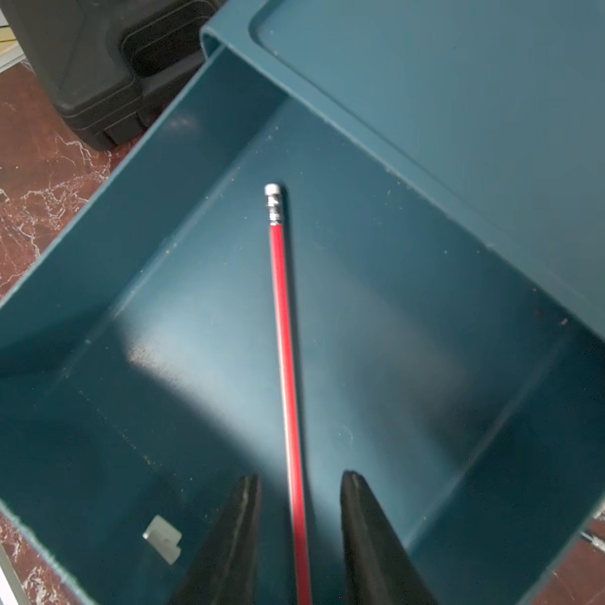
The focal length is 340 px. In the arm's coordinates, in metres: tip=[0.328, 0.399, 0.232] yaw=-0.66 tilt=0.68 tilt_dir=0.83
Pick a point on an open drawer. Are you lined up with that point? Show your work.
Open drawer: pixel (57, 313)
Going straight down, the gripper lands at: (291, 445)
Gap right in the image ≈ -0.097 m
Gap up in the image ≈ 0.052 m
Image right, in the arm's axes = (cos(yaw), sin(yaw)) = (cos(-0.66), sin(-0.66)) = (0.790, -0.613)
Image up, in the arm's axes = (-sin(yaw), cos(yaw)) = (0.613, 0.790)
Move = gap right · image right + gap up · image up = -0.097 · (0.790, -0.613) + 0.052 · (0.613, 0.790) = (-0.045, 0.101) m
Goal = tip + move = (0.328, 0.399) + (-0.045, 0.101) = (0.283, 0.500) m
Length of the move = √((-0.045)² + 0.101²) = 0.111 m
Lined up (within 0.02 m)? 0.111 ≥ 0.02, so no
